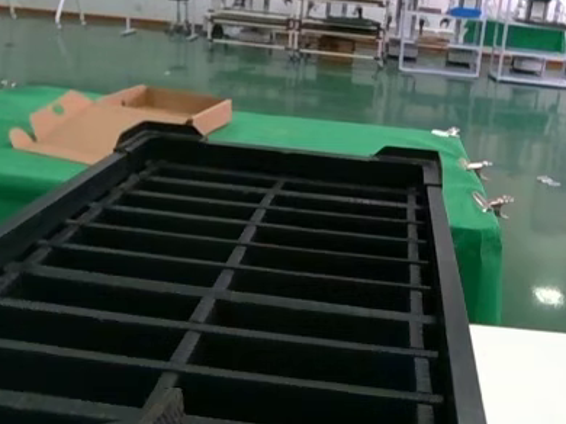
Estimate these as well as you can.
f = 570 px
### Seen from the camera, which is farther off, the point at (6, 323) or the point at (134, 58)? Reply in plain English.
My answer is the point at (134, 58).

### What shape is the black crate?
The black crate is rectangular.

### The black container at (450, 291) to the point at (510, 140), how far, in m? Round it. Reply in plain English.
I'd say 4.22 meters.

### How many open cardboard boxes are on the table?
Just one

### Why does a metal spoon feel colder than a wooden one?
Metal conducts heat away from your hand faster than wood does.

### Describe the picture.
A black slatted crate sits in front of a green-covered table with an open cardboard box, in a workshop with a shiny green floor and racks at the back.

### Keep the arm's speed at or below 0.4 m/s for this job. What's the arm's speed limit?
0.4 m/s

### What's the range from the camera to the black container at (450, 291), in m? Round it. Reply in plain English.
That's 0.38 meters.

